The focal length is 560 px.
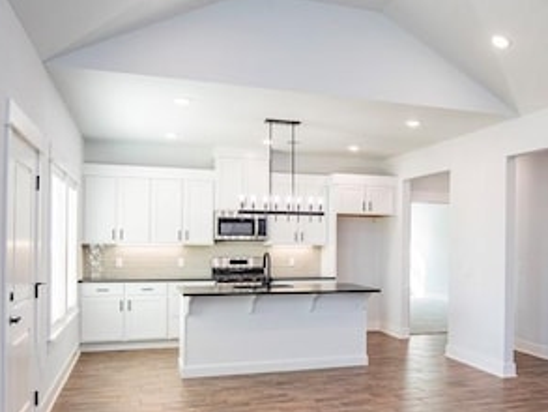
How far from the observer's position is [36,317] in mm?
4312

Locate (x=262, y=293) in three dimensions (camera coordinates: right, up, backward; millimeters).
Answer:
(-100, -923, -5863)

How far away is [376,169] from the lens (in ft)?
29.7

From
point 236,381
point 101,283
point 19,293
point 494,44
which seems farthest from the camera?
point 101,283

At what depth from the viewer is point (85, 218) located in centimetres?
763

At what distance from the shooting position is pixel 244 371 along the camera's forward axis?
5.95 m

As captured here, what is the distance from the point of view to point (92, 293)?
24.0ft

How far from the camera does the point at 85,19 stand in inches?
157

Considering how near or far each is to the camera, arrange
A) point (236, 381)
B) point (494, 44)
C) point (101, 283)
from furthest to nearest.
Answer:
point (101, 283) > point (236, 381) > point (494, 44)

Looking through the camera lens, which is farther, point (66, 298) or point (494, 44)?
point (66, 298)

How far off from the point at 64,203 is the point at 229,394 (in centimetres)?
271

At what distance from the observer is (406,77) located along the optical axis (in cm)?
522

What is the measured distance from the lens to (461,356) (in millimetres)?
6492

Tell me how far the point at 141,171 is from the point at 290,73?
3506 millimetres

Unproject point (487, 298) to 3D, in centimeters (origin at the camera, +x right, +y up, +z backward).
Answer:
(243, -106, -608)

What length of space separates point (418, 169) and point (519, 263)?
193cm

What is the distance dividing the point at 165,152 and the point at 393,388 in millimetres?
4809

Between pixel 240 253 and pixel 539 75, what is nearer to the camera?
pixel 539 75

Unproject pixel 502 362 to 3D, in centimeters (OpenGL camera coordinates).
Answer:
(249, -170, -574)

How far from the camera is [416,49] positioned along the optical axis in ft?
17.3

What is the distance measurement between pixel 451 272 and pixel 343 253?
8.35 feet

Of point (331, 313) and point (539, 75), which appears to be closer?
point (539, 75)

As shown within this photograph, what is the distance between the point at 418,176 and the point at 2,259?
239 inches
